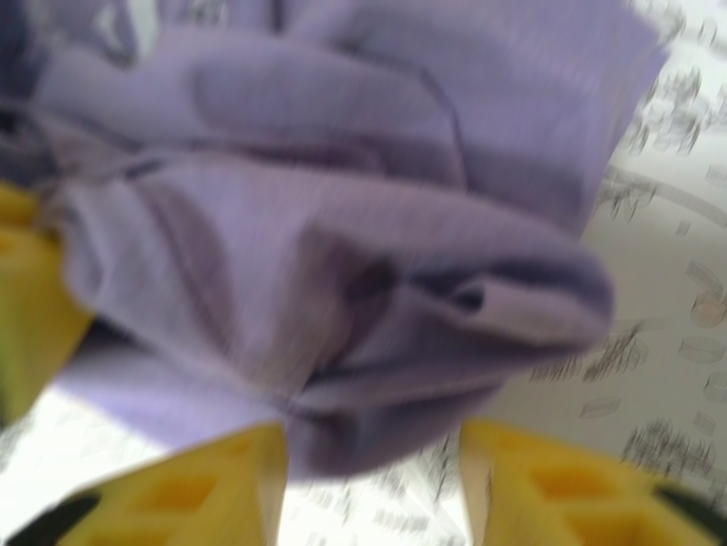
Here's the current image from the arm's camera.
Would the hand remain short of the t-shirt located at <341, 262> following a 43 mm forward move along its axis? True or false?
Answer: False
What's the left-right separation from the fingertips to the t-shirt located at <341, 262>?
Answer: 7 mm to the left
